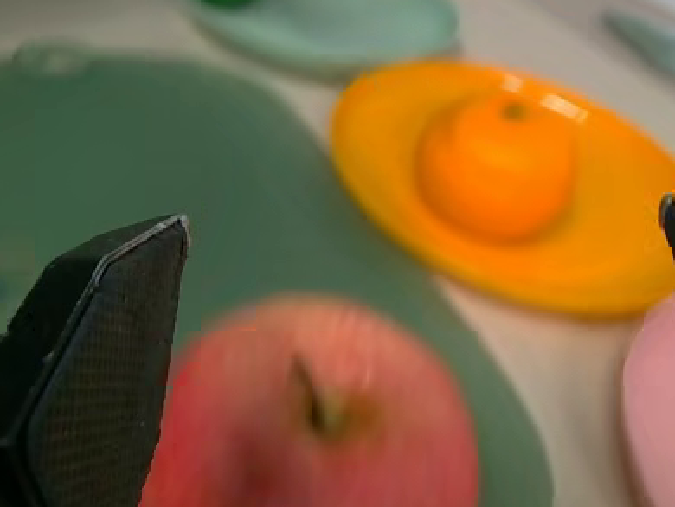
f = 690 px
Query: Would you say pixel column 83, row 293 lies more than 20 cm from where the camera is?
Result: No.
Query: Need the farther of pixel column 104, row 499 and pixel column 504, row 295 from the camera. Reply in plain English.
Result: Pixel column 504, row 295 is more distant.
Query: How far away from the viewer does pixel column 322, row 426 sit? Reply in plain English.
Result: Its depth is about 15.0 cm.
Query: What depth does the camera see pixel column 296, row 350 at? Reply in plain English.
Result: It's 16.4 cm away.
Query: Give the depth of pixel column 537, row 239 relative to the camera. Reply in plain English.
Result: About 31.2 cm.
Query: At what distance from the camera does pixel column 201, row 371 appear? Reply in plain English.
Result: About 15.7 cm.
